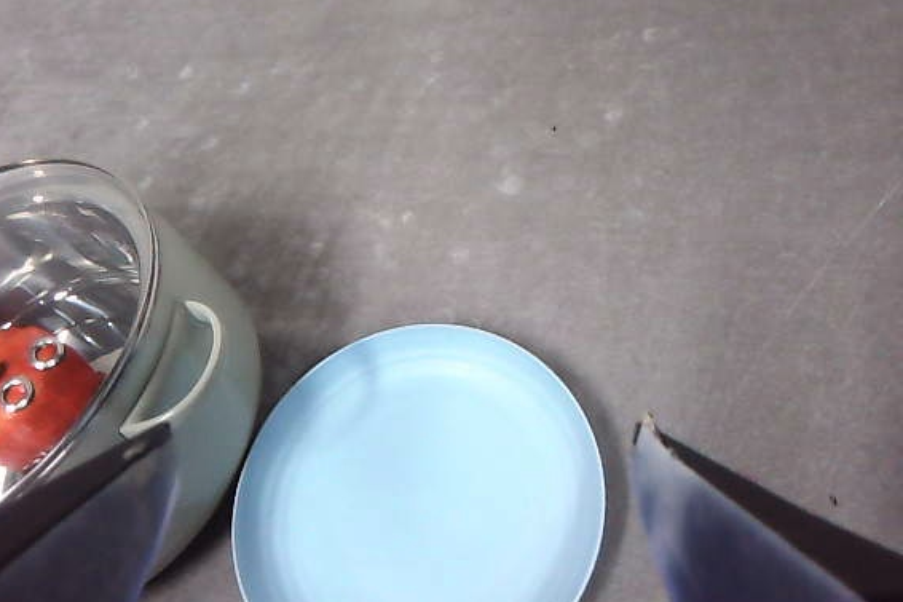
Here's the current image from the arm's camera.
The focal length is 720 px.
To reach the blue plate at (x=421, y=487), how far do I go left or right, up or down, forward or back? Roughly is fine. Should be 1 cm right, 17 cm down and 22 cm forward.
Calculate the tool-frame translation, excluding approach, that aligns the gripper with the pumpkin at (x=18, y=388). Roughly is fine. In gripper coordinates, pointing the fingers straight at the pumpkin at (x=18, y=388) calls for a shift of 20 cm left and 11 cm down.
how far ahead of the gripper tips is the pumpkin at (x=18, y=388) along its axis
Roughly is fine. Something like 23 cm.
